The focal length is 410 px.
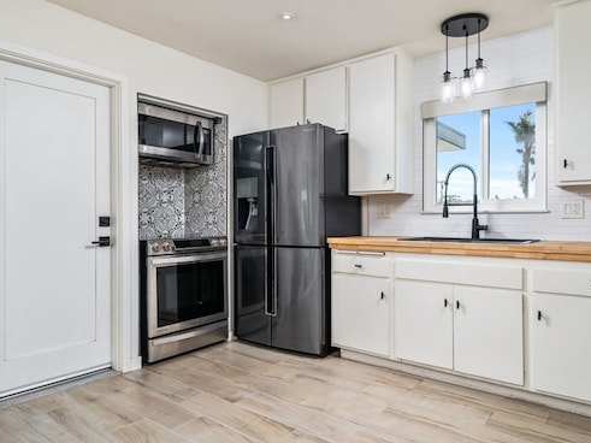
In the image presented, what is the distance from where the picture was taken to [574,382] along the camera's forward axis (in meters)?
2.14

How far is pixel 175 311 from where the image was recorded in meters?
3.29

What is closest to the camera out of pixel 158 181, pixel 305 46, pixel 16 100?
pixel 16 100

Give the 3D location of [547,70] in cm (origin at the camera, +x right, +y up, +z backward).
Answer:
(177, 106, -280)

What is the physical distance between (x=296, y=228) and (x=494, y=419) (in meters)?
1.85

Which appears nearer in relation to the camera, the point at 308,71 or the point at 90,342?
the point at 90,342

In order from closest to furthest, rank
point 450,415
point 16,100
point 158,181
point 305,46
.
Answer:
point 450,415
point 16,100
point 305,46
point 158,181

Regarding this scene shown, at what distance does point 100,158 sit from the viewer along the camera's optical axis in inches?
119

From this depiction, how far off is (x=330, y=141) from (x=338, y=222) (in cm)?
66

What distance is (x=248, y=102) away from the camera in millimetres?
3979

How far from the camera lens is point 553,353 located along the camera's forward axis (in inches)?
87.0

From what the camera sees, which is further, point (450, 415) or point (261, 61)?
point (261, 61)

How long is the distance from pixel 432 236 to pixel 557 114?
1249 millimetres

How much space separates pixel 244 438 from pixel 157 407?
66 cm

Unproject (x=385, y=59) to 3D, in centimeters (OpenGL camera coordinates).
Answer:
(73, 130, -327)

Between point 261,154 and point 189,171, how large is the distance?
941mm

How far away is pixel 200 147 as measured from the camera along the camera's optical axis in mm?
3674

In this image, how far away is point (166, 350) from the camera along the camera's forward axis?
3.21 m

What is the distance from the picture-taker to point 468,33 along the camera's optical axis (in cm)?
287

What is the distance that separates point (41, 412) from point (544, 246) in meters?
2.98

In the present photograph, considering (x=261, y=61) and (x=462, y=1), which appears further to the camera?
(x=261, y=61)

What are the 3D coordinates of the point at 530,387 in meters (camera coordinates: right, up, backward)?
(1.34, -0.94, -2.29)

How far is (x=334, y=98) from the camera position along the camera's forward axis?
3571 mm
